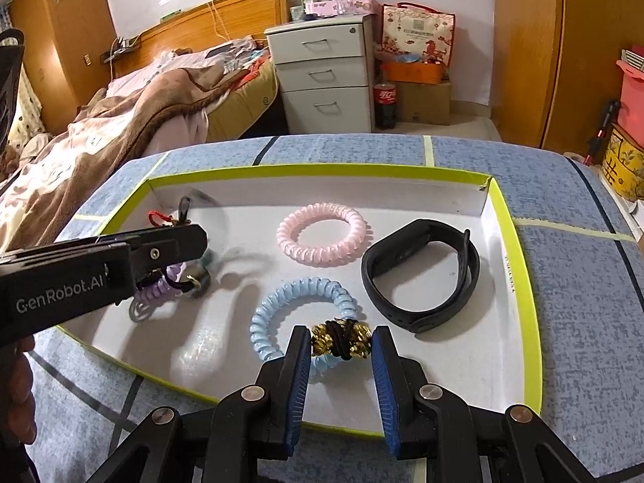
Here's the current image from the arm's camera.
The pink coil seen at (306, 255) measures 54 millimeters across.
When the tray seen at (193, 347) and the purple coil seen at (160, 293) are compared by distance to the camera, the closer is the tray.
The depth of the blue coil seen at (312, 286) is 155 millimeters.
